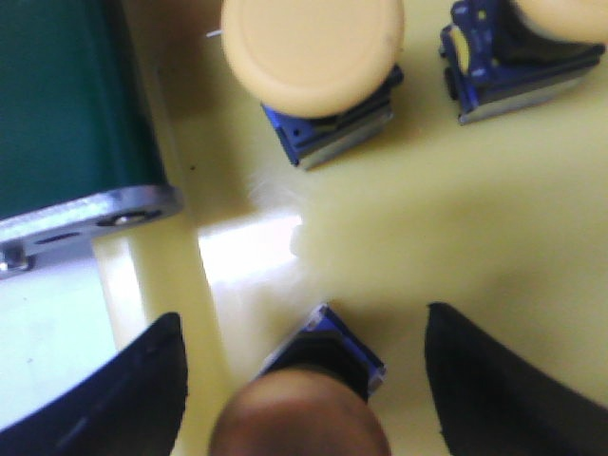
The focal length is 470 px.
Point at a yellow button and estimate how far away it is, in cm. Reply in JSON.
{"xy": [311, 57], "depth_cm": 9.7}
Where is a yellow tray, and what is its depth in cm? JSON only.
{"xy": [482, 218], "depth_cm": 16.8}
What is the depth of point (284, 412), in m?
0.093
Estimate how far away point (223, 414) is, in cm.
9.8
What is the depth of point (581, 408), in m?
0.070
